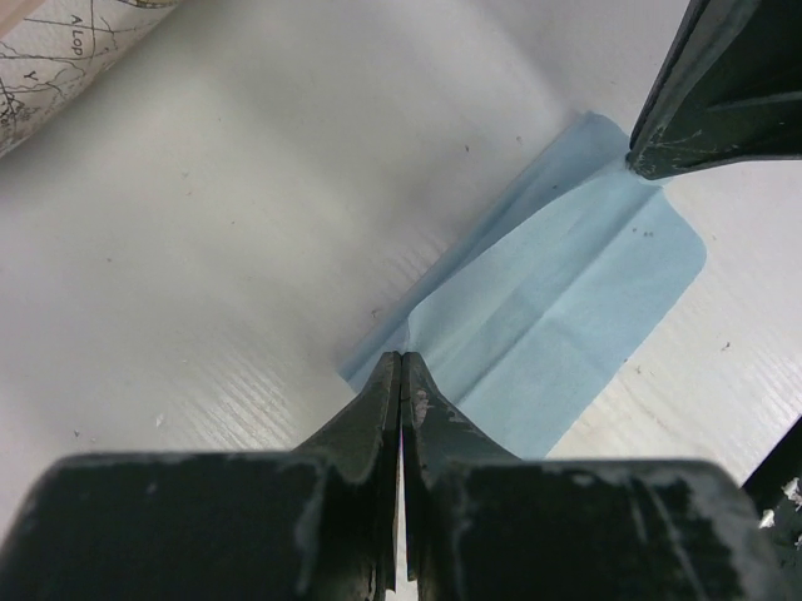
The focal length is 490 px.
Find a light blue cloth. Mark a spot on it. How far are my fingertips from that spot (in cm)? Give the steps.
Where the fingertips would meet: pixel (400, 362), depth ≈ 14.9 cm
Light blue cloth: pixel (530, 313), depth ≈ 18.2 cm
Ahead = object depth − fingertip depth = 18.2 − 14.9 = 3.3 cm
Right of the fingertips ≈ 4.8 cm
Down from the fingertips ≈ -1.4 cm
Straight-line distance = √(ahead² + right² + down²) = √(3.3² + 4.8² + (-1.4)²) = 6.0 cm
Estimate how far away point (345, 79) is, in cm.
17.6
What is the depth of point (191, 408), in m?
0.17
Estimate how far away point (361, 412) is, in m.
0.10
